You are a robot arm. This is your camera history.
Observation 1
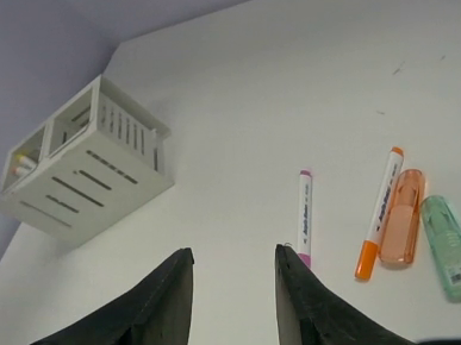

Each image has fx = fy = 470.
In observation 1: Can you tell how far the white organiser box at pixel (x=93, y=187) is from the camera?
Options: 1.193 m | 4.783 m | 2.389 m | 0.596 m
0.596 m
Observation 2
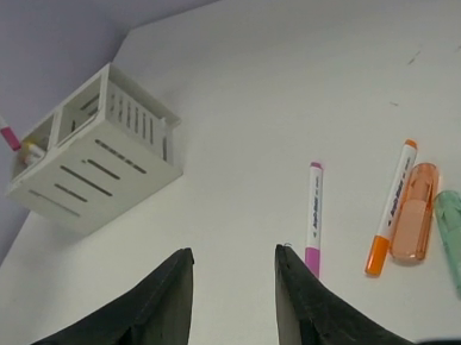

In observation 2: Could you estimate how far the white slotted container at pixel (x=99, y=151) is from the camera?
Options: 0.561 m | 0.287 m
0.561 m
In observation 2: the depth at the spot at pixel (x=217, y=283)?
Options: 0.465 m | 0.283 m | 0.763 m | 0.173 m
0.465 m
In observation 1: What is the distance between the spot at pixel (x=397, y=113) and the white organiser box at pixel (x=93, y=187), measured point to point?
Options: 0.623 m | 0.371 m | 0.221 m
0.371 m
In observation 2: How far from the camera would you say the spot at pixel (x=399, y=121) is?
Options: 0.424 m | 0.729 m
0.424 m
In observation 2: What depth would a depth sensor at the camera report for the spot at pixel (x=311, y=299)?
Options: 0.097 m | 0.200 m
0.097 m
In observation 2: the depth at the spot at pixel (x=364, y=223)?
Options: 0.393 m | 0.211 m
0.393 m
